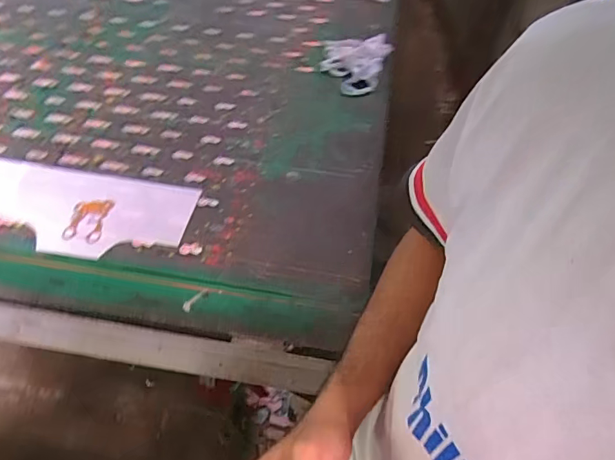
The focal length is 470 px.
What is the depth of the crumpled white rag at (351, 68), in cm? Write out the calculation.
Opposite edges: (318, 65), (383, 65)
True size ≈ 13.4 cm
Size in pixels = 383 - 318 = 65 px
Distance from the camera = focal length · true size / size in pixels = 470 · 13.4 / 65 = 96.9 cm
